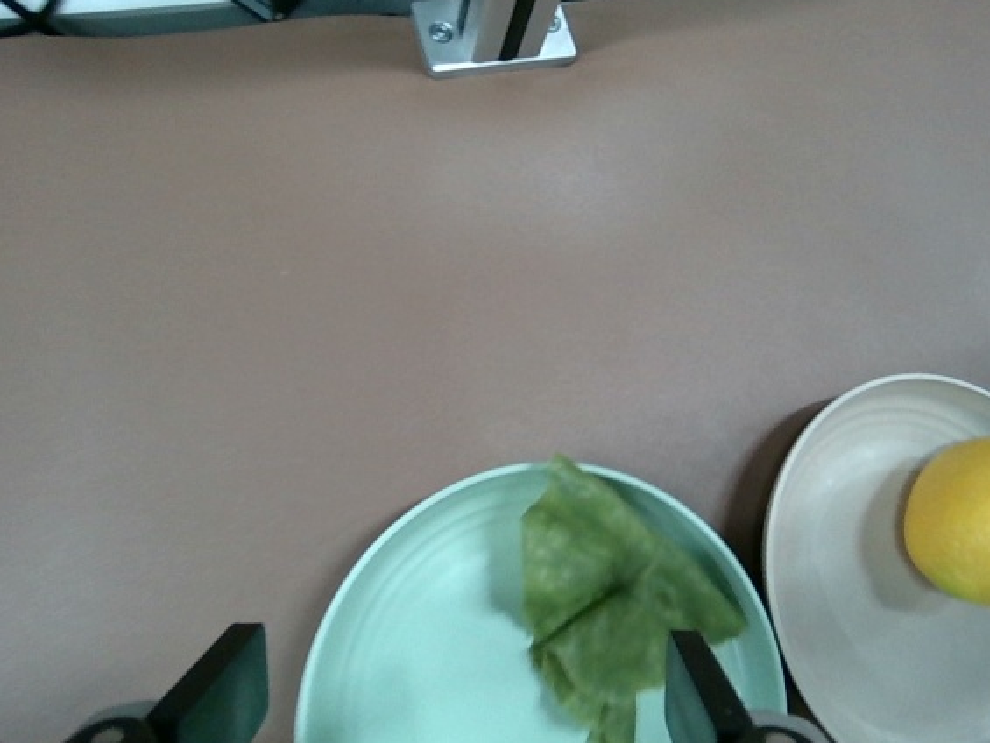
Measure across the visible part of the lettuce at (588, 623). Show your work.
Physical span ≈ 7.8 cm
Opposite edges: (544, 684), (657, 532)
Apparent span = sqrt((657 - 544)^2 + (684 - 532)^2) = 189 px
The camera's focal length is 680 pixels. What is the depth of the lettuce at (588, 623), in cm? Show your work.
Distance from the camera = focal length * physical span / apparent span = 680 * 7.8 / 189 = 28.1 cm
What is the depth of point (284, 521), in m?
0.282
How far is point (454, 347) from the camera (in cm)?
31.4
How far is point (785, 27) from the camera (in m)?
0.402
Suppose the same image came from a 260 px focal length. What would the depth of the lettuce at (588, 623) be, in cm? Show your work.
Distance from the camera = focal length * physical span / apparent span = 260 * 7.8 / 189 = 10.7 cm
